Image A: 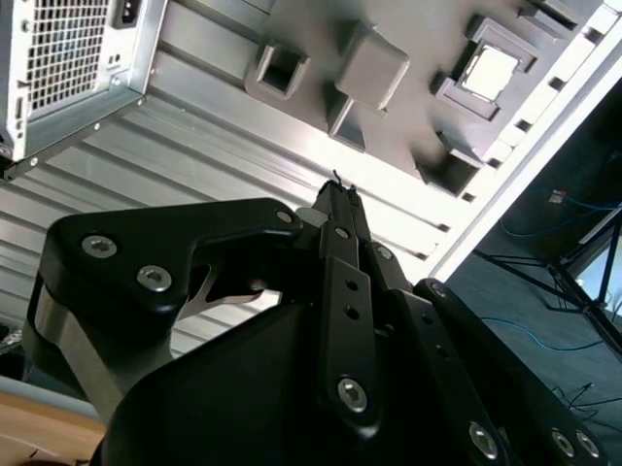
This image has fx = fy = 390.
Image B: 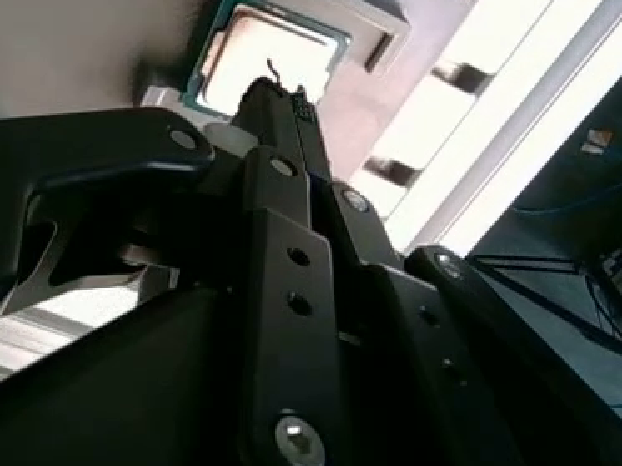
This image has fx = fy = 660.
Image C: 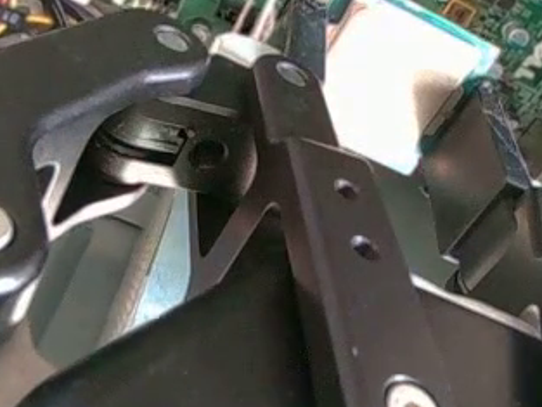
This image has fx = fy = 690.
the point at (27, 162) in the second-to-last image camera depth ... 8.8 centimetres.
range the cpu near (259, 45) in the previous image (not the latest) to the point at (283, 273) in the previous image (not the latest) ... 10.4 centimetres.
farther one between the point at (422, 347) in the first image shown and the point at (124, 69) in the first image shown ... The point at (124, 69) in the first image shown.
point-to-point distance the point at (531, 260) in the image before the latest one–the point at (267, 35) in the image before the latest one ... 117.1 centimetres.
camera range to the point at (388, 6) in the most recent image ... 13.6 centimetres.
